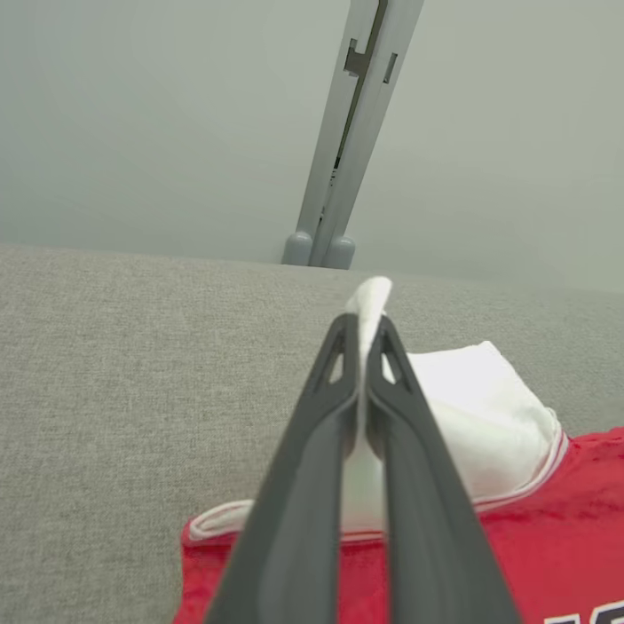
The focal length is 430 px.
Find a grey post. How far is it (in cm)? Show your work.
Location: (353, 134)
Endpoints: (321, 123), (376, 138)
Size in pixels = √((376 - 321)² + (138 - 123)²) = 57 px
True size ≈ 7.6 cm
Distance from the camera = focal length × true size / size in pixels = 430 × 7.6 / 57 = 57.3 cm
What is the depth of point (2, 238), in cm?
54.3
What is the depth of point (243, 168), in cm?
56.3
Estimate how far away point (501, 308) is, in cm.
38.6
